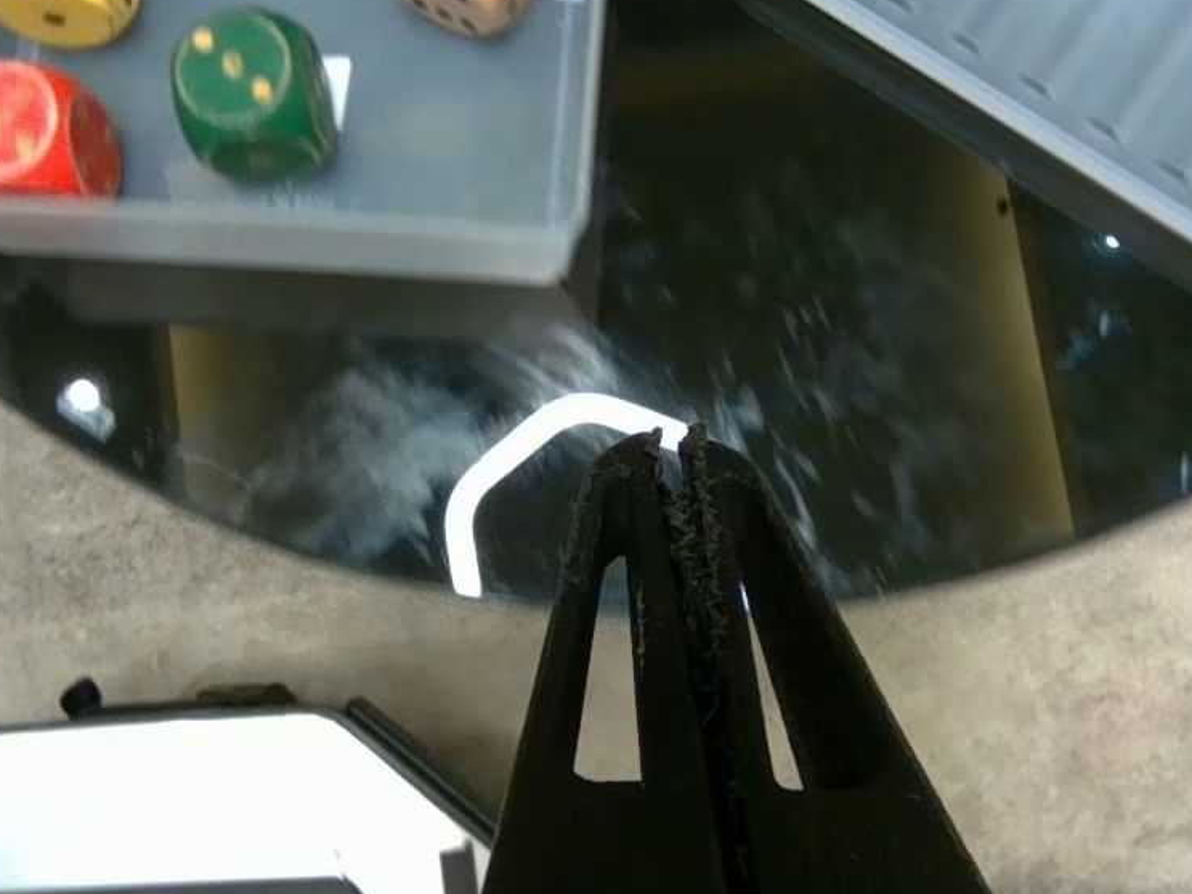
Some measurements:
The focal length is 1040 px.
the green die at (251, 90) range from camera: 402 mm.
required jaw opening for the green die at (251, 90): 61 mm.
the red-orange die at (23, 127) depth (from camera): 396 mm.
